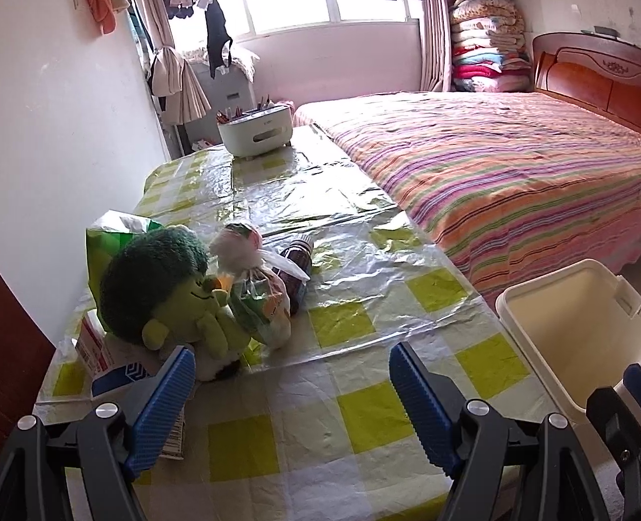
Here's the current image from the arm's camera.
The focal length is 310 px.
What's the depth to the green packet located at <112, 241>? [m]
About 0.219 m from the camera.

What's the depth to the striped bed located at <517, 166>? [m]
About 0.551 m from the camera.

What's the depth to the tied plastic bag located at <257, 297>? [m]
About 0.236 m from the camera.

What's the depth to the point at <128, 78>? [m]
About 1.077 m from the camera.

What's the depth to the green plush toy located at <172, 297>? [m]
About 0.210 m from the camera.

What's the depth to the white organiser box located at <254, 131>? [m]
About 0.770 m from the camera.

